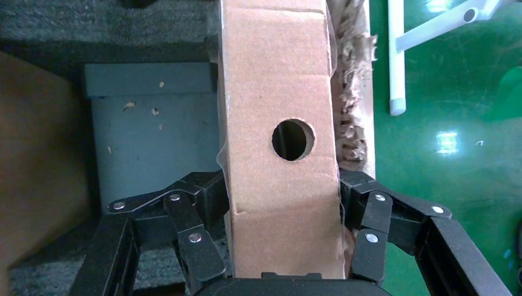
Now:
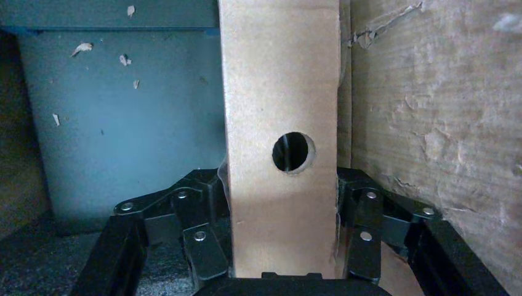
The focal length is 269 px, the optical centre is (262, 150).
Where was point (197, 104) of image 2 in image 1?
[200, 139]
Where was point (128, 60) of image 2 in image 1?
[156, 112]
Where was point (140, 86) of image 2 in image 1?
[163, 128]
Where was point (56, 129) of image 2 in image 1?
[109, 155]
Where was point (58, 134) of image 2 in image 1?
[109, 158]
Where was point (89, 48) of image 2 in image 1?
[133, 105]
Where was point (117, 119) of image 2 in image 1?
[148, 149]
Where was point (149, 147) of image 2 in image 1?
[167, 168]
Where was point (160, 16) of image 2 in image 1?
[178, 86]
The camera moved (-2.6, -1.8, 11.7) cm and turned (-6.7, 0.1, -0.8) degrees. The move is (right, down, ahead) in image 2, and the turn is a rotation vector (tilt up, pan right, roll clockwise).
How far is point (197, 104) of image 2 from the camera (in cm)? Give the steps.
Same point in image 1: (200, 139)
Lens distortion: small
Corrected for the turn = (200, 139) rotated by (6.7, -0.1, 0.8) degrees = (199, 106)
Parallax in x = 199 - 197 = 2 px, too small to triangulate
Estimated depth ~ 23.2 cm
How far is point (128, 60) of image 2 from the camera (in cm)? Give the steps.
Same point in image 1: (156, 112)
Lens distortion: small
Corrected for the turn = (156, 112) rotated by (6.7, -0.1, 0.8) degrees = (154, 78)
Parallax in x = 154 - 128 = 26 px
Pixels from centre = 154 - 262 = -108 px
Depth = (focal length * move right - pixels from centre * move ahead) / parallax = (269 * (-2.6) - (-108) * 11.7) / 26 = (-699.4 - (-1263.6)) / 26 = 564.2 / 26 = 21.7 cm
